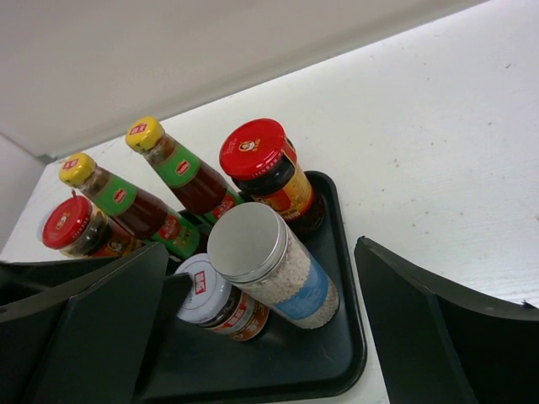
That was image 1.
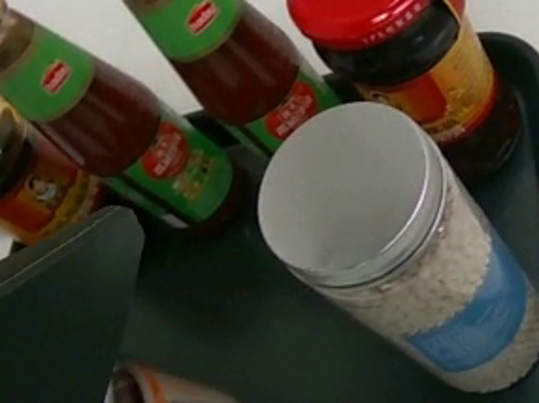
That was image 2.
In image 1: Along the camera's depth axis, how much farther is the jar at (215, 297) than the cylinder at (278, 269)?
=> Roughly 5.4 centimeters.
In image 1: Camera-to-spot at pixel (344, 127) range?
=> I'd estimate 44.7 centimeters.
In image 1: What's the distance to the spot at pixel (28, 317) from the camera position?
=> Estimated at 6.9 centimeters.
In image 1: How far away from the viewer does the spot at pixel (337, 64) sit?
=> Estimated at 52.3 centimeters.
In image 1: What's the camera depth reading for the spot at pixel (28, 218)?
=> I'd say 69.2 centimeters.
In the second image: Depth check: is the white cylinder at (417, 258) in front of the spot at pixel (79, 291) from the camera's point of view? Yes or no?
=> no
